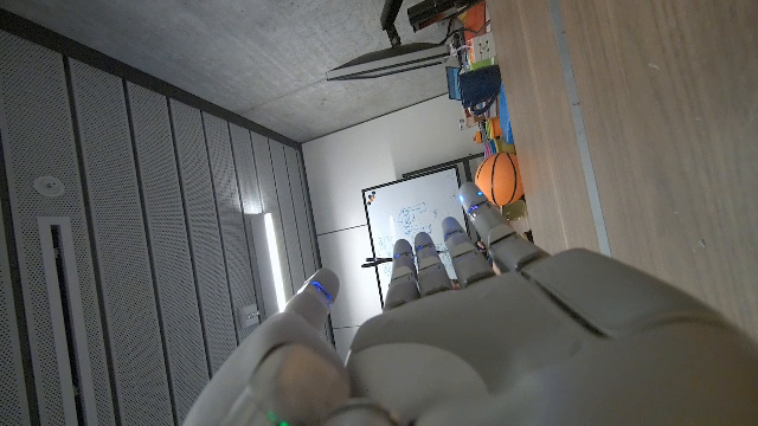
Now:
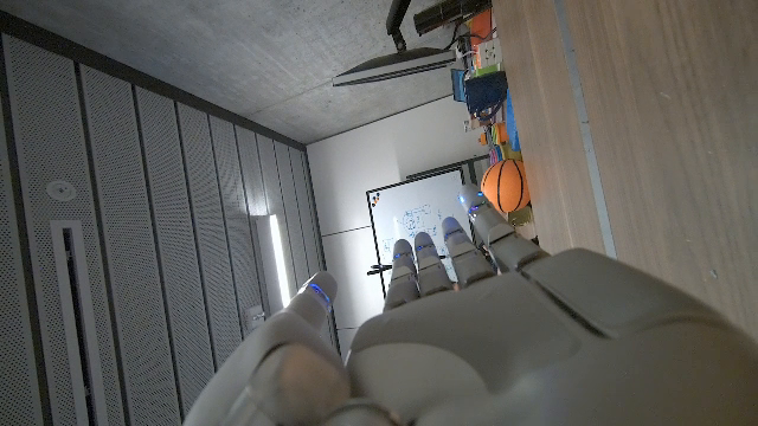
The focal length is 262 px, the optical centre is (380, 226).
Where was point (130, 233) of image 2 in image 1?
[121, 230]
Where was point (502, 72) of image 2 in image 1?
[496, 66]
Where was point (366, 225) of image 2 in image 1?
[362, 224]
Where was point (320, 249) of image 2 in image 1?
[315, 248]
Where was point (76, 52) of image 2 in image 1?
[65, 46]
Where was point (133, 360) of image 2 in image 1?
[124, 359]
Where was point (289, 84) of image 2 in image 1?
[284, 81]
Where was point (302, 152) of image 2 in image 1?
[297, 150]
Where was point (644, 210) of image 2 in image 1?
[634, 187]
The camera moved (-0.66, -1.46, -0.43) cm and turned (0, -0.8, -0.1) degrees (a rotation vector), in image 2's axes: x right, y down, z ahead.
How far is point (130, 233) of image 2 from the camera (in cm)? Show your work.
In image 1: (121, 230)
Lens distortion: small
Corrected for the turn = (121, 230) rotated by (0, 0.8, 0.1) degrees = (128, 230)
Parallax in y = 230 - 233 = -3 px, too small to triangulate
Depth by eye ≈ 118.1 cm
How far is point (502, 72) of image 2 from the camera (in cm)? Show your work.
In image 1: (496, 66)
Lens distortion: small, but non-square pixels can throw off triangulation
Depth by eye ≈ 66.8 cm
